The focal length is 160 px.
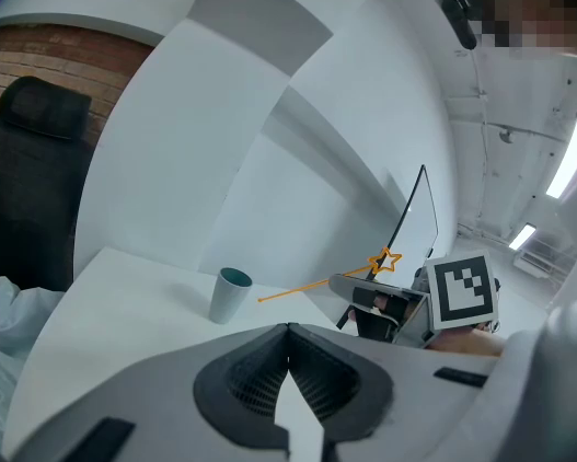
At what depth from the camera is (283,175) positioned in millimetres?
740

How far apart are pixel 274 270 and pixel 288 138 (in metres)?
0.66

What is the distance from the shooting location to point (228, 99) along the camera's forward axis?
392mm

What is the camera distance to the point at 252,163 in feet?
2.15

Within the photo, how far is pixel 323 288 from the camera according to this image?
115.0 cm

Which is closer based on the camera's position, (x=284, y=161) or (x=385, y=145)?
(x=284, y=161)

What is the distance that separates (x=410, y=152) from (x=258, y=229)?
1.16 metres

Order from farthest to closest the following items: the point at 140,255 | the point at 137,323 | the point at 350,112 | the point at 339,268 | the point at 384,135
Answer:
1. the point at 339,268
2. the point at 384,135
3. the point at 350,112
4. the point at 140,255
5. the point at 137,323

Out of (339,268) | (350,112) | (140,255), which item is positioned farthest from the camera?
(339,268)

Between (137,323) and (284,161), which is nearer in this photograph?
(137,323)

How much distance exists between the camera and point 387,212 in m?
1.27

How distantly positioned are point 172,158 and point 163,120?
0.347 ft

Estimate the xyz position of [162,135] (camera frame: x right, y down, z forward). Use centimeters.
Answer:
(-32.5, -25.9, 34.0)

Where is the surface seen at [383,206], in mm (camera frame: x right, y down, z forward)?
(731, -198, 1178)

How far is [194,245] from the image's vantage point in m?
0.47

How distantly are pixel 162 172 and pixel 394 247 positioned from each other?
1100mm

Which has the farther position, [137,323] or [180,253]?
[180,253]

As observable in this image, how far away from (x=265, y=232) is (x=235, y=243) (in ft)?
0.49

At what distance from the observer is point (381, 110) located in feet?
2.39

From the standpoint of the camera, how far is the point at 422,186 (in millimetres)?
851

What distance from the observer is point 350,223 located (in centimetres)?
107.9

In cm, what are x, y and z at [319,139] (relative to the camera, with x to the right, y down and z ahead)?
(15.3, -45.8, 77.3)

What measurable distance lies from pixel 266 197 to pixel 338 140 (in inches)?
16.55
